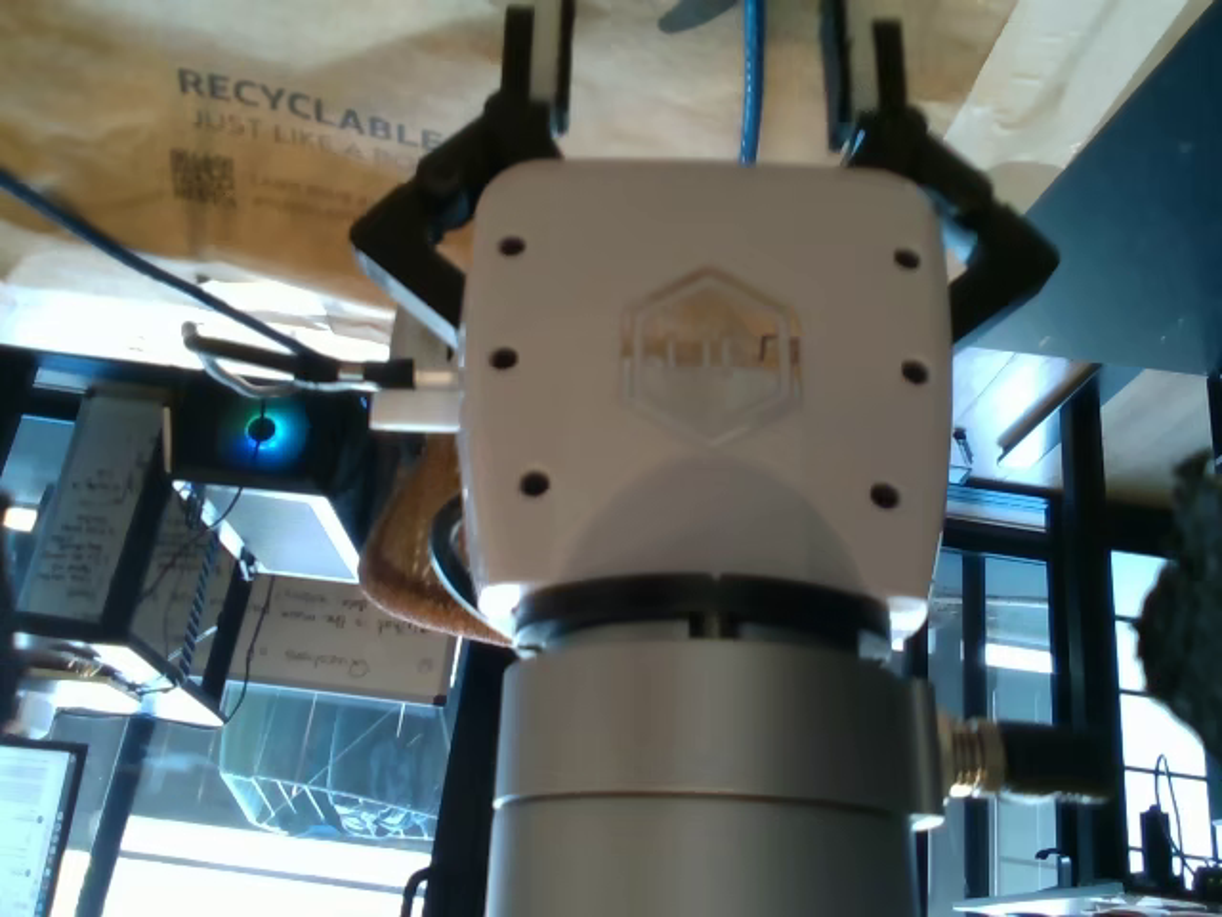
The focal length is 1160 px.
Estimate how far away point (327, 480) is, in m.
1.71
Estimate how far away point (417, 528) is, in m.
1.55
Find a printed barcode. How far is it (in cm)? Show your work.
Position in the image: (201, 176)
Endpoints: (173, 173), (234, 182)
Size in pixels = √((234 − 173)² + (182 − 173)²) = 62 px
Actual size ≈ 2.2 cm
Distance from the camera = focal length × actual size / size in pixels = 1160 × 2.2 / 62 = 41.2 cm
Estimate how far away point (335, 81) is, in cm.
39.6
